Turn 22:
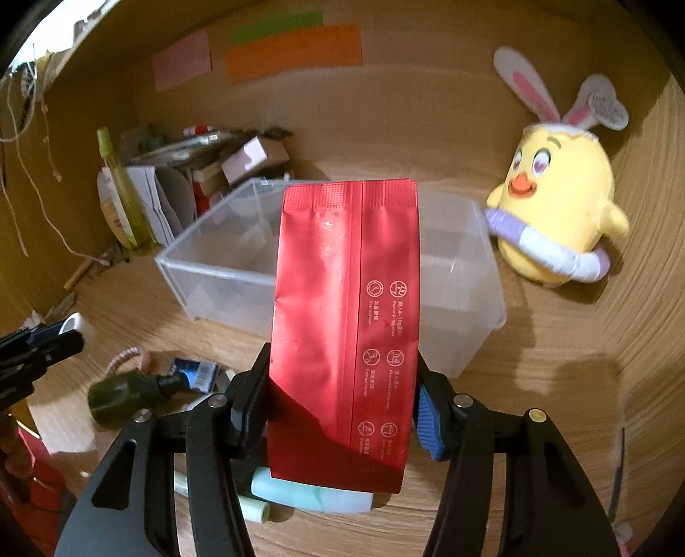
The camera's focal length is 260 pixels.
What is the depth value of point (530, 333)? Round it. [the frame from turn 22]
20 cm
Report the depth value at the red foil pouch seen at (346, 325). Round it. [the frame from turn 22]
9 cm
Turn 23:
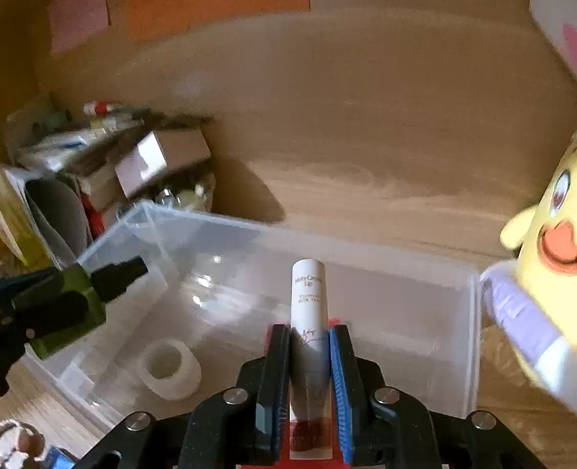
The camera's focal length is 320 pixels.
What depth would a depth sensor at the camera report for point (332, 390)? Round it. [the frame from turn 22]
9 cm
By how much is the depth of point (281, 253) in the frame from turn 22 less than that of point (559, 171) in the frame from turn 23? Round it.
5 cm
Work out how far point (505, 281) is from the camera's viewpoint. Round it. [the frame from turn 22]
25 cm
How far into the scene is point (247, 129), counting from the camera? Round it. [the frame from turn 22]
35 cm
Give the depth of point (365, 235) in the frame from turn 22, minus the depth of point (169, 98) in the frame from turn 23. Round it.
-21 cm
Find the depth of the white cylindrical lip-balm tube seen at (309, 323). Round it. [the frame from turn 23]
12 cm
